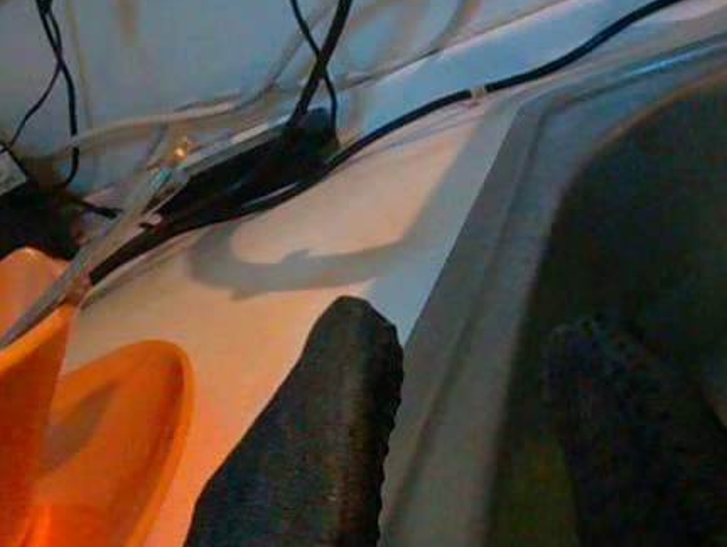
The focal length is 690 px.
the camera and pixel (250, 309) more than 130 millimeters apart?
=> Yep.
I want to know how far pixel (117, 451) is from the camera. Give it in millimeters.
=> Around 243 millimeters.
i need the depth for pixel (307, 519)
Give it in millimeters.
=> Around 61 millimeters.
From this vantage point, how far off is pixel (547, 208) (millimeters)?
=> Around 252 millimeters.
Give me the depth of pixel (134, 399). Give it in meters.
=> Around 0.258 meters.
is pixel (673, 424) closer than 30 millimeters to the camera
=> Nope.
